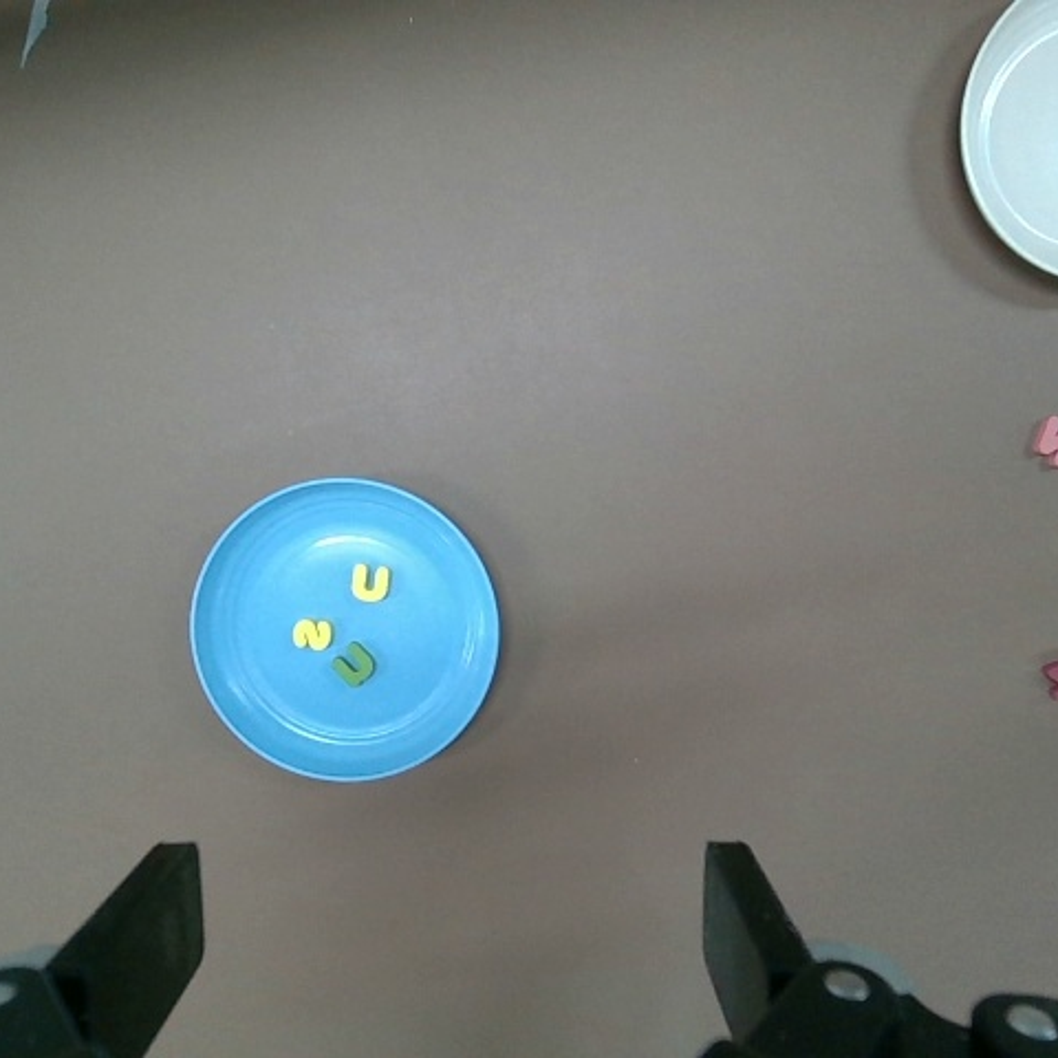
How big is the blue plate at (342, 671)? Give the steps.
Real size: about 19.8 cm
Edge pixels: (190, 629), (499, 629)
Size in the image = 499 - 190 = 309 px
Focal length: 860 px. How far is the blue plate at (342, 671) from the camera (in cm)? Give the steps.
Depth = focal length * real size / size in the image = 860 * 19.8 / 309 = 55.1 cm
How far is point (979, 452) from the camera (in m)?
0.56
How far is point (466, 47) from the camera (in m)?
0.54
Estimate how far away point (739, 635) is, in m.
0.57
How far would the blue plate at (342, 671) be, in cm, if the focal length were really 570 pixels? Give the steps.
Depth = focal length * real size / size in the image = 570 * 19.8 / 309 = 36.5 cm
